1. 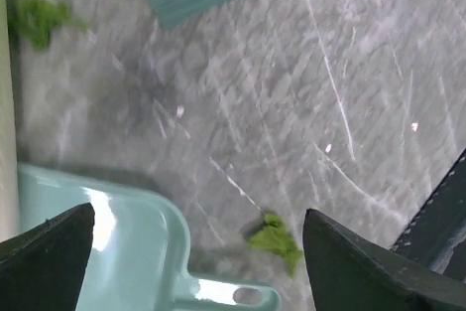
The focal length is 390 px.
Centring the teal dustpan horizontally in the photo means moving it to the right.
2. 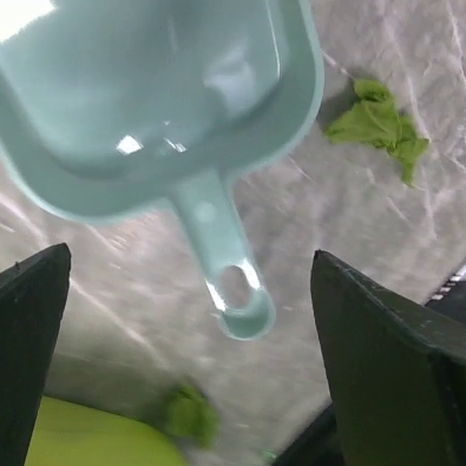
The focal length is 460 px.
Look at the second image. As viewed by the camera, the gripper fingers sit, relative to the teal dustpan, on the right.
